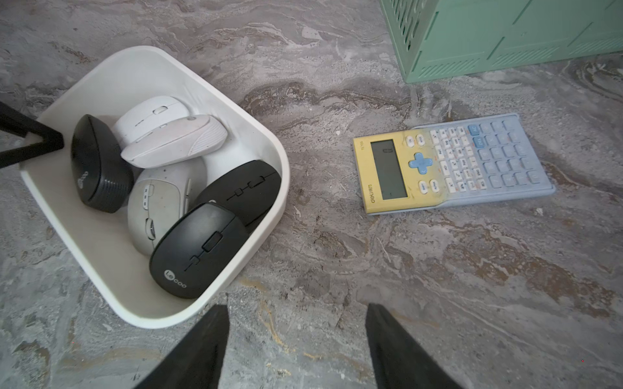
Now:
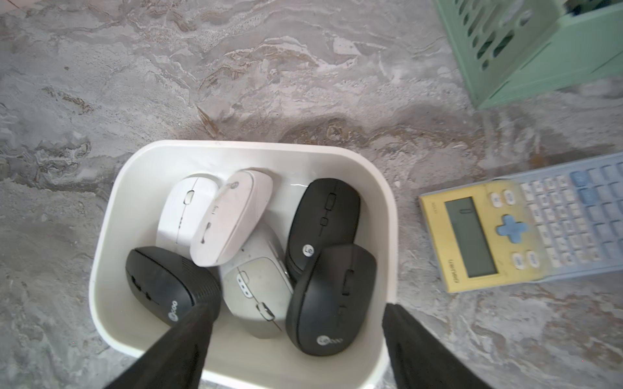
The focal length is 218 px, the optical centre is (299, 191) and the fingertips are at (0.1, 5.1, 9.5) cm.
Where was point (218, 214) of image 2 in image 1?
[162, 129]
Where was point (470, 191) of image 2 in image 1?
[392, 135]
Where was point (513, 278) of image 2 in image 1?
[418, 201]
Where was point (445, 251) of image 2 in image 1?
[366, 179]
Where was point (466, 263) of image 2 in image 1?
[382, 189]
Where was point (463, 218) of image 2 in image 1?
[384, 155]
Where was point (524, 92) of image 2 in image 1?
[439, 70]
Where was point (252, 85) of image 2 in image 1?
[232, 54]
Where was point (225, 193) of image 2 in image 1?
[180, 119]
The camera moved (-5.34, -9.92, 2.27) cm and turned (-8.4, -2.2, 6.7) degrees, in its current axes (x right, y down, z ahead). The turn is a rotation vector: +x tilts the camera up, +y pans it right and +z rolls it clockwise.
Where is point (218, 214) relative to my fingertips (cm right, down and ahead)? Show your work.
Same point in image 1: (162, 129)
Lens distortion: small
Without the rotation = (162, 129) rotated by (8.4, 2.2, -6.7) degrees = (159, 112)
Parallax in y = 112 - 214 = -102 px
Pixels from centre = 112 - 191 = -79 px
Depth = (focal length * move down - pixels from centre * move ahead) / parallax = (218 * (-9.92) - (-79) * 2.27) / (-102) = (-2162.56 - (-179.33)) / (-102) = -1983.23 / (-102) = 19.4 cm
Right of the camera: about -7.1 cm
Down from the camera: about 1.9 cm
From the fingertips = (right, down, depth) - fingertips = (-7.1, 1.9, 19.4) - (0.1, 5.1, 9.5) = (-7.2, -3.2, 9.9) cm
Is that point where the fingertips would close? no
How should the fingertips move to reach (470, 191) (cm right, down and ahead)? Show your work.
Same point in image 1: (392, 135)
Lens distortion: small
Without the rotation = (392, 135) rotated by (8.4, 2.2, -6.7) degrees = (398, 86)
Parallax in y = 86 - 191 = -105 px
Pixels from centre = 86 - 191 = -105 px
Depth = (focal length * move down - pixels from centre * move ahead) / parallax = (218 * (-9.92) - (-105) * 2.27) / (-105) = (-2162.56 - (-238.35)) / (-105) = -1924.21 / (-105) = 18.3 cm
Right of the camera = (x - centre x) * depth / focal length = (470 - 299) * 18.3 / 218 = 14.4 cm
Down from the camera = (y - centre y) * depth / focal length = (191 - 191) * 18.3 / 218 = 0.0 cm
From the fingertips = (right, down, depth) - fingertips = (14.4, 0.0, 18.3) - (0.1, 5.1, 9.5) = (14.3, -5.1, 8.8) cm
Is that point where the fingertips would close? no
